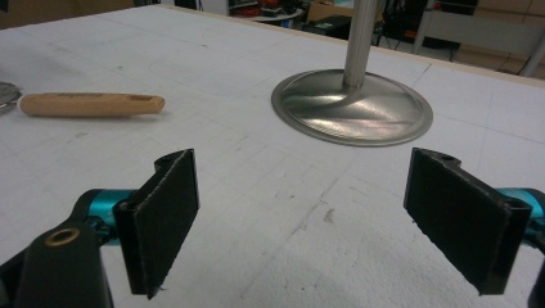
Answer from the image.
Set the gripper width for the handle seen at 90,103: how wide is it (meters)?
Probably around 0.020m.
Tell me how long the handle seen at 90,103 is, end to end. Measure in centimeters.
Looks like 12.1cm.
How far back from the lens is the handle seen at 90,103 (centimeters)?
Its depth is about 22.7cm.
